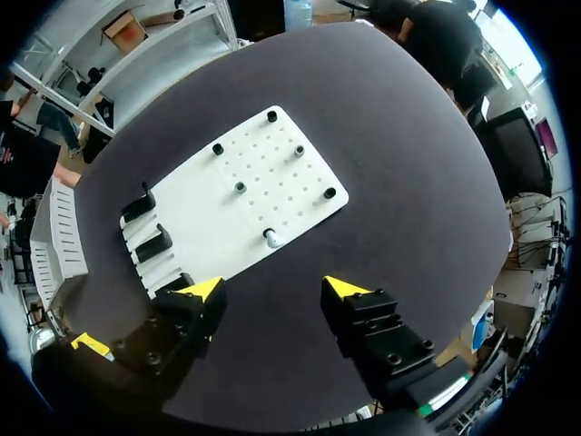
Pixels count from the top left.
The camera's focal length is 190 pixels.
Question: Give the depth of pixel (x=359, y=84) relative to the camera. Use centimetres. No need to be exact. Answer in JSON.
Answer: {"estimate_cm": 24}

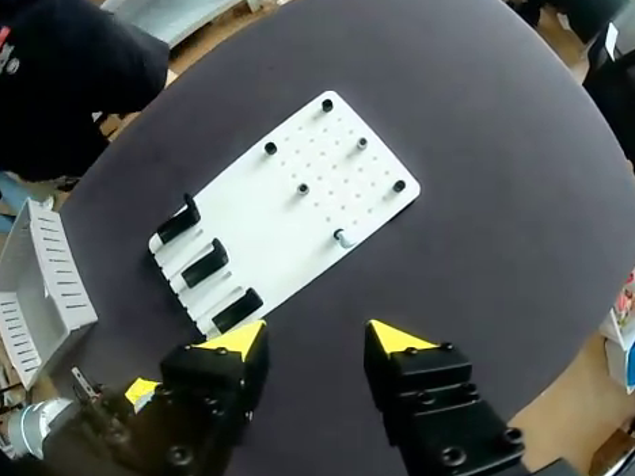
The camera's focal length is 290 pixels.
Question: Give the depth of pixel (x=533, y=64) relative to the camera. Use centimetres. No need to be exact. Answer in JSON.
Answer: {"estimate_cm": 28}

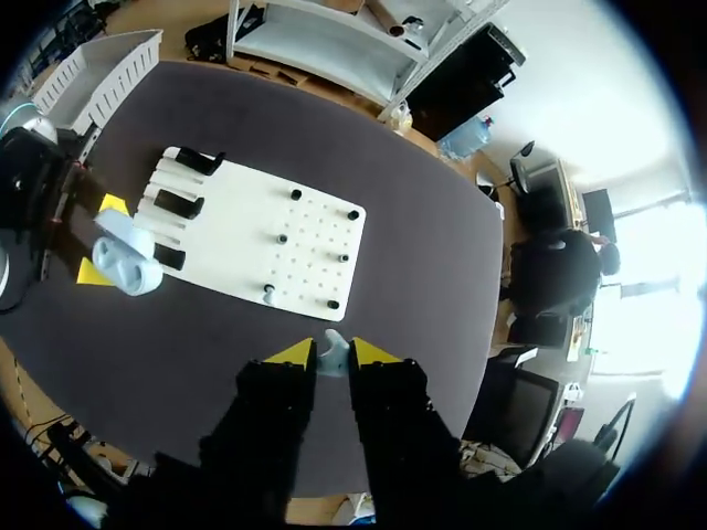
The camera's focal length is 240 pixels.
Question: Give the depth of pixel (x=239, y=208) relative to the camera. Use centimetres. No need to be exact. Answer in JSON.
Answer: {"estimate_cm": 26}

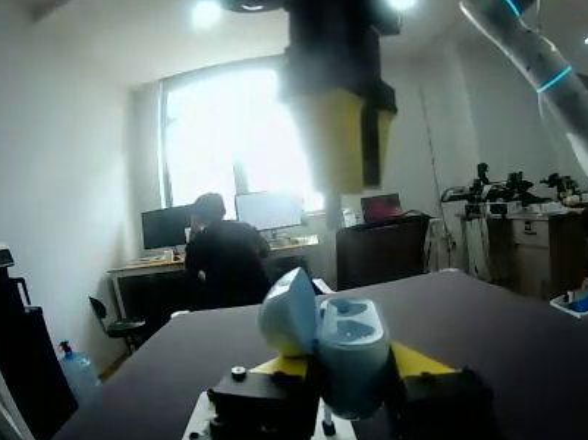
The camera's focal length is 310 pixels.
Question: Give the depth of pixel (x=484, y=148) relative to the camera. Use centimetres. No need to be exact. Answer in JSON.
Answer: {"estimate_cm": 248}

